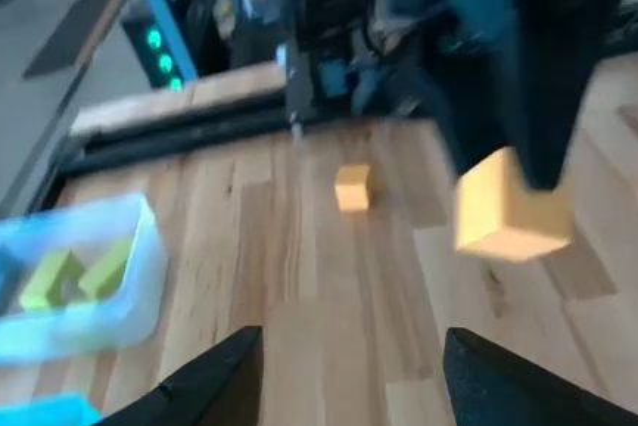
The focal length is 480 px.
> The orange block at x=513, y=218 is the target. How far do I shift sideways and vertically to align? Give it in inches. Use signs: + is left and down.
(-2.4, -0.5)
> What distance lies between the teal bin at x=55, y=417 and the tips of the gripper? Give it in inches.
11.4
> how far away is the orange block at x=513, y=218 from the camera in this shot
Give it in inches.
6.9
